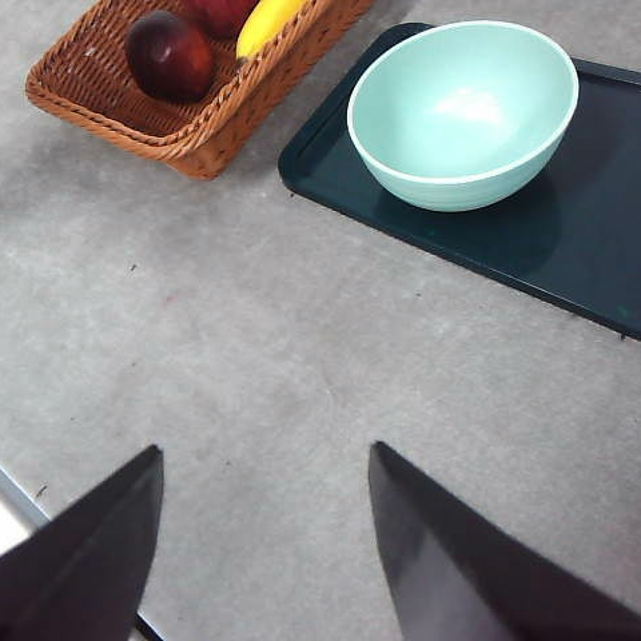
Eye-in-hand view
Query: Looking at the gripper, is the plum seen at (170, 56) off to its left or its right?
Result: The answer is left.
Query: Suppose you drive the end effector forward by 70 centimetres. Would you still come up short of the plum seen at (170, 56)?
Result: Nope.
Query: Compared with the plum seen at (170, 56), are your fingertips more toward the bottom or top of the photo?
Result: The fingertips are closer to the bottom edge than the plum seen at (170, 56).
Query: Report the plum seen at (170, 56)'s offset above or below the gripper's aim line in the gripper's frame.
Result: Move 9.1 centimetres up.
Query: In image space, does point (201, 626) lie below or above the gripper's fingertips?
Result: Point (201, 626) appears below the gripper's fingertips in the shot.
